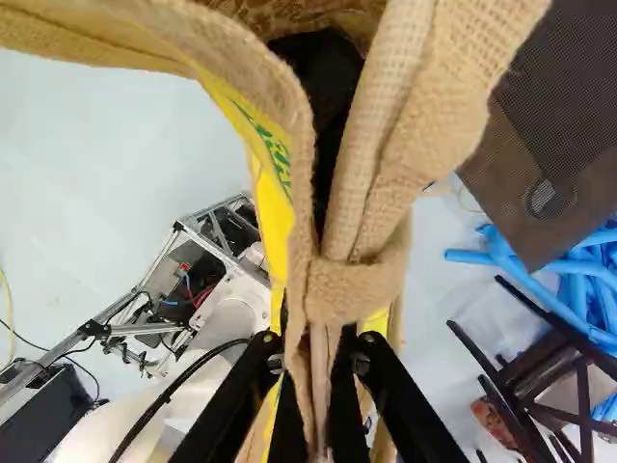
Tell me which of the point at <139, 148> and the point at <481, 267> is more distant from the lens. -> The point at <481, 267>
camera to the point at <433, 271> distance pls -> 123.1 cm
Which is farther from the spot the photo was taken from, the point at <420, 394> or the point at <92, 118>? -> The point at <92, 118>
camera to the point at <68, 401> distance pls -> 151.3 cm
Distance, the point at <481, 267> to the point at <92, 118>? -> 202.1 cm
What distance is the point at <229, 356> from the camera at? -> 48.5 cm
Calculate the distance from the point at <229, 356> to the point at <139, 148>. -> 108.5 cm
